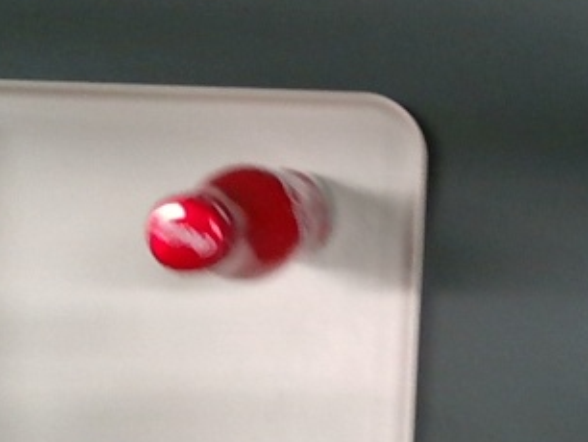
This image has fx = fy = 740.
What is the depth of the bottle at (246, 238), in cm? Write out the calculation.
True size ≈ 4.3 cm
Edge pixels: (215, 174), (263, 274)
Apparent size = √((263 - 215)² + (274 - 174)²) = 111 px
Depth = focal length · true size / apparent size = 740 · 4.3 / 111 = 28.7 cm
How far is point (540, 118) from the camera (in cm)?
42.2
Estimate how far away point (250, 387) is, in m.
0.435
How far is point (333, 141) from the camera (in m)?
0.426
